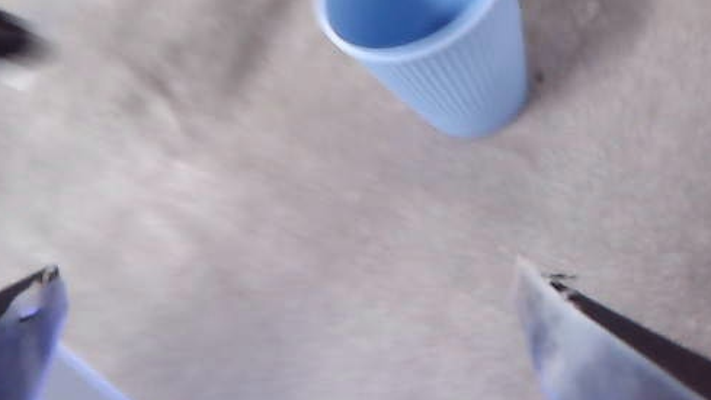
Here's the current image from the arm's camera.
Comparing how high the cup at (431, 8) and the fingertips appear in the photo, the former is higher.
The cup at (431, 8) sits 24.2 cm from the gripper's fingertips.
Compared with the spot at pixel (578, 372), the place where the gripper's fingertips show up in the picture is higher.
